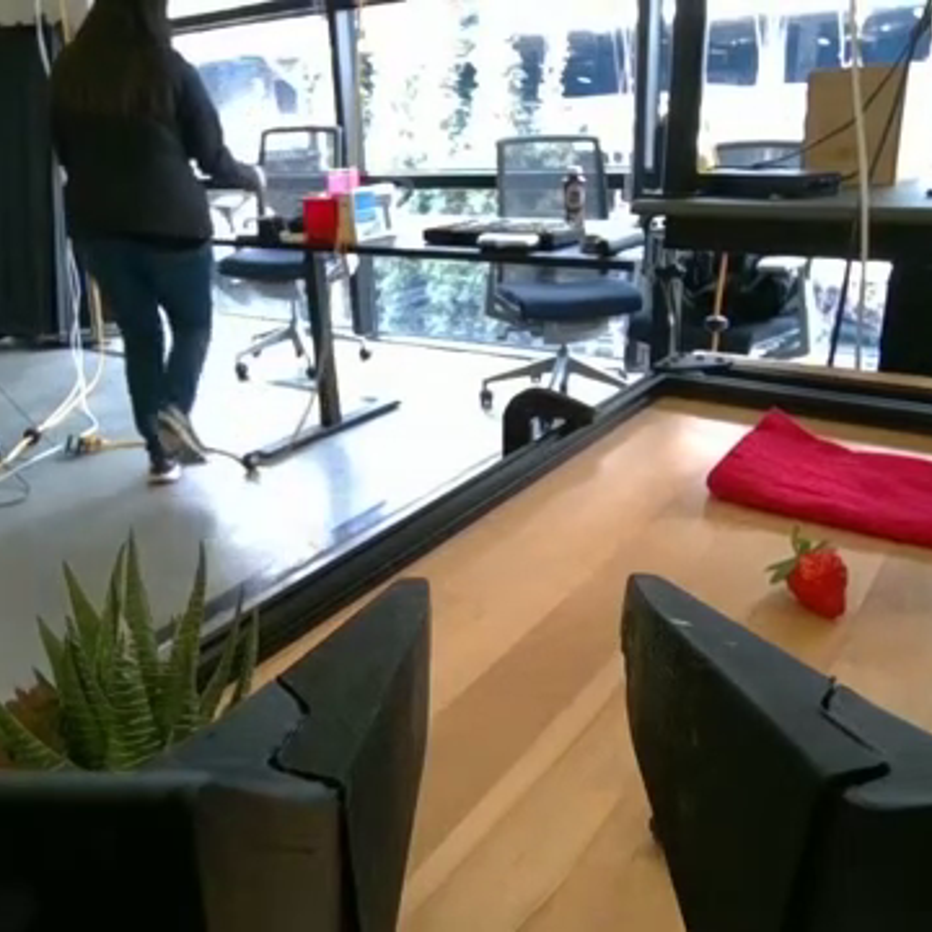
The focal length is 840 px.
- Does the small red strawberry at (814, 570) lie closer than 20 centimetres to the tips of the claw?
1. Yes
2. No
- 2
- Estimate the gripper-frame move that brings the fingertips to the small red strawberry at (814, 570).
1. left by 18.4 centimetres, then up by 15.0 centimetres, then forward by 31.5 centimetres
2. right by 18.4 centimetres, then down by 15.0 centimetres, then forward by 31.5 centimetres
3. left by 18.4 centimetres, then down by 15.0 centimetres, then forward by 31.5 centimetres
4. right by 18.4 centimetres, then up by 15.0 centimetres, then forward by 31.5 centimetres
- 2
